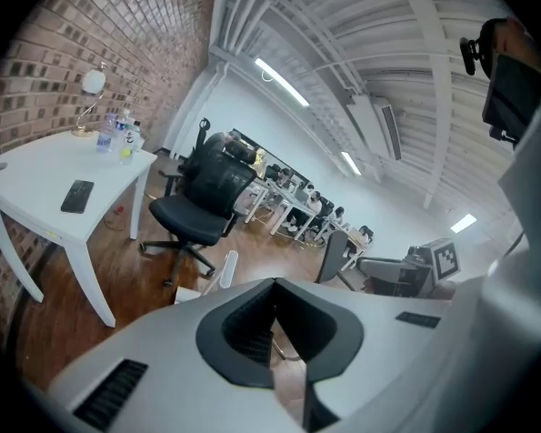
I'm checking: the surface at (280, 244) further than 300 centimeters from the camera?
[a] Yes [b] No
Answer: [b]
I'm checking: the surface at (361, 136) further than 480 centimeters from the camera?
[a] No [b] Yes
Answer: [a]
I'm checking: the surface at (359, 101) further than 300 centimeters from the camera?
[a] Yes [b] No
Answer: [b]
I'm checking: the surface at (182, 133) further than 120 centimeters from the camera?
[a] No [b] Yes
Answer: [b]
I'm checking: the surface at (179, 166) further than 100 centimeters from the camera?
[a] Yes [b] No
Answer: [a]
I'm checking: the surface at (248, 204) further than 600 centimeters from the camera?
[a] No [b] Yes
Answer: [a]
